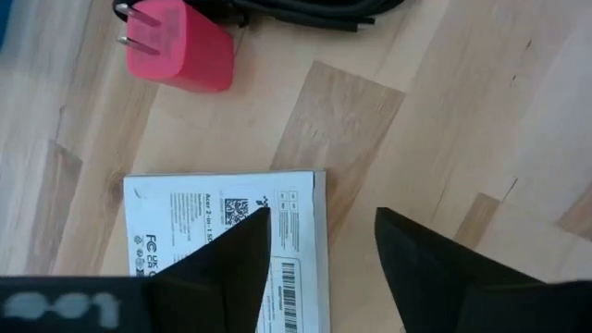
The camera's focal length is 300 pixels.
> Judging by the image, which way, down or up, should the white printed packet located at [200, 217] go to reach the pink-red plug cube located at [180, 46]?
up
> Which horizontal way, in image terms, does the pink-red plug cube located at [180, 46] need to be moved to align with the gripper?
right
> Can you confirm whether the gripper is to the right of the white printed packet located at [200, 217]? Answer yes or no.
yes
